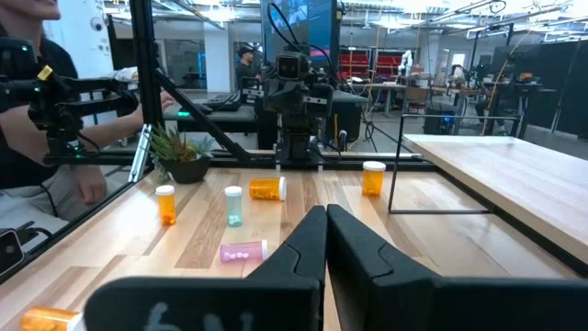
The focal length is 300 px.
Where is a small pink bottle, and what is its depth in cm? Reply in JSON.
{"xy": [248, 251], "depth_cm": 42.7}
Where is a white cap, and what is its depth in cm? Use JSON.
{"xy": [378, 165], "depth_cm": 65.5}
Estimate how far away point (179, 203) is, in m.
0.590
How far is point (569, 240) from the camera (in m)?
0.215
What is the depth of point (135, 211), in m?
0.553
